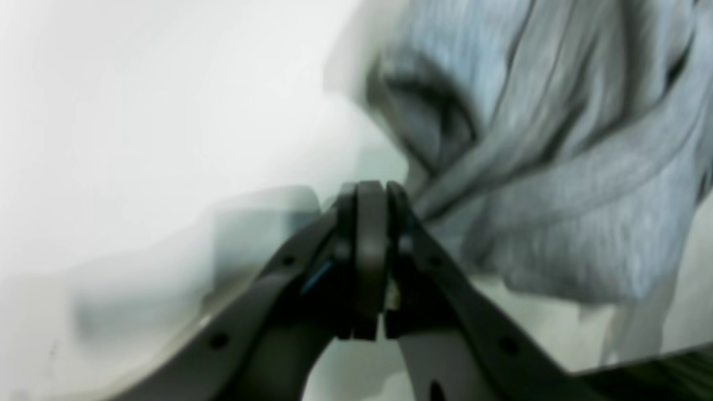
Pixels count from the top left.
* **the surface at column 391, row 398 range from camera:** 173 millimetres
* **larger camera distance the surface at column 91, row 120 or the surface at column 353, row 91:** the surface at column 353, row 91
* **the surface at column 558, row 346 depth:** 216 millimetres
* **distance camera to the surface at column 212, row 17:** 113 millimetres
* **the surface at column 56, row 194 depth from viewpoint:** 108 millimetres
